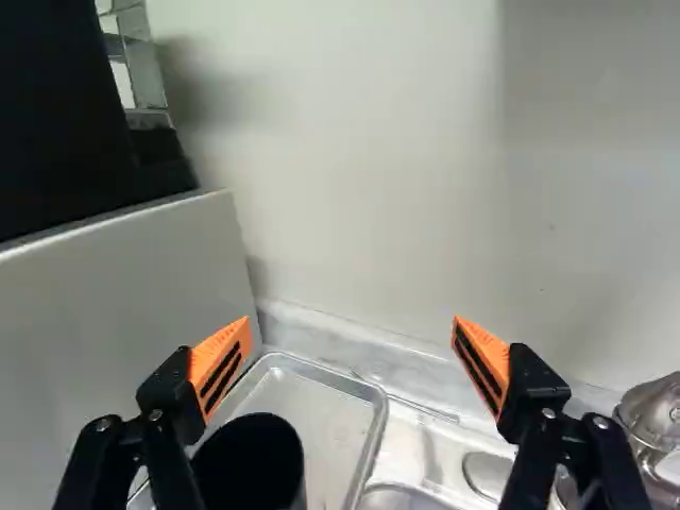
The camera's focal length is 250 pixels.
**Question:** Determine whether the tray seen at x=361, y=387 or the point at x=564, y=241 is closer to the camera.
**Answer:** The point at x=564, y=241

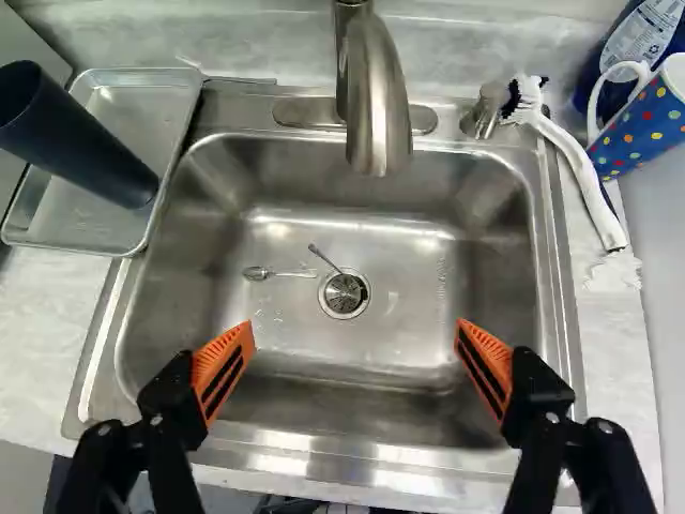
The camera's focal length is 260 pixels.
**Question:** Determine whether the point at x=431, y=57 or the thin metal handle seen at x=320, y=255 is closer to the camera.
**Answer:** The point at x=431, y=57

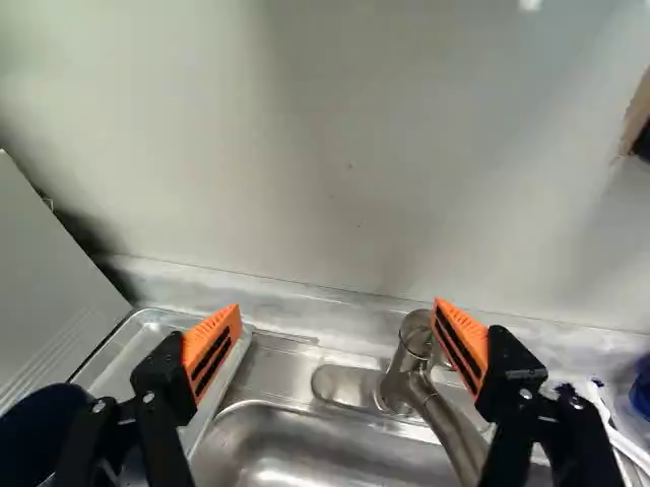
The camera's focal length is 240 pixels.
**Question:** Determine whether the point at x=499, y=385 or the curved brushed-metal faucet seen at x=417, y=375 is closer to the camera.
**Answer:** The point at x=499, y=385

